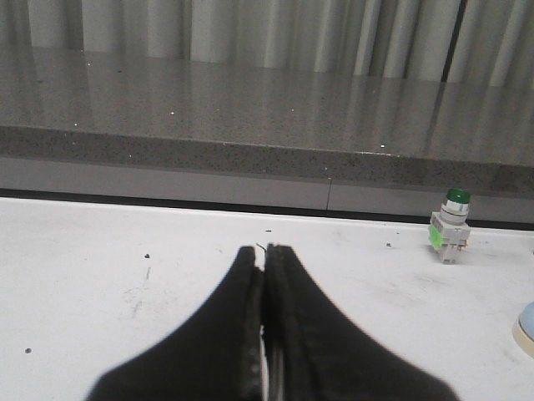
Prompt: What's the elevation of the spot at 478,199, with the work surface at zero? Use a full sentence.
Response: Relative to the work surface, the height of the spot at 478,199 is 1.6 inches.

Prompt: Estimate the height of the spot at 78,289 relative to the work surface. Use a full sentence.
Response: Relative to the work surface, the height of the spot at 78,289 is 0.0 inches.

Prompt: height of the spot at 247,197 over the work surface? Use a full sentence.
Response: Relative to the work surface, the height of the spot at 247,197 is 0.7 inches.

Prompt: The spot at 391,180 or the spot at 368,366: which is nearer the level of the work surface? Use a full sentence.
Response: The one that's lower is the spot at 391,180.

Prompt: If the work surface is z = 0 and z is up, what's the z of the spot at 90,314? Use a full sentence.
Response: Relative to the work surface, the height of the spot at 90,314 is 0.0 inches.

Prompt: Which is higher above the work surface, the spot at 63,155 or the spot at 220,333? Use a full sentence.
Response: Of the spot at 63,155 and the spot at 220,333, the spot at 220,333 is higher.

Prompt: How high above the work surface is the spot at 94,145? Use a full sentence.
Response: Relative to the work surface, the height of the spot at 94,145 is 3.1 inches.

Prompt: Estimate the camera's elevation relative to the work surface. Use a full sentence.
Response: The camera is 10.1 inches above the work surface.

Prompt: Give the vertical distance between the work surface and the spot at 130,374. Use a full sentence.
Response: The spot at 130,374 is 8.1 inches above the work surface.

